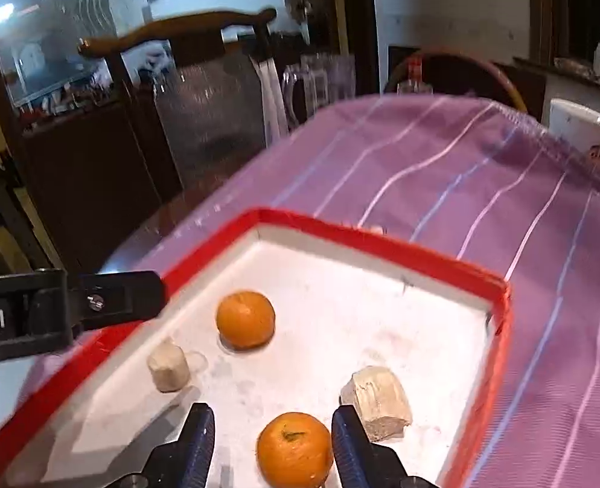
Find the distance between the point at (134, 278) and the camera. 0.123 metres
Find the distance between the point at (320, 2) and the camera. 1.319 metres
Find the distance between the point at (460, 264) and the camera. 0.221 metres
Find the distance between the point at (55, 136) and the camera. 0.859 metres
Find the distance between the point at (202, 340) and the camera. 0.221 metres
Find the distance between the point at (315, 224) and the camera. 0.275 metres
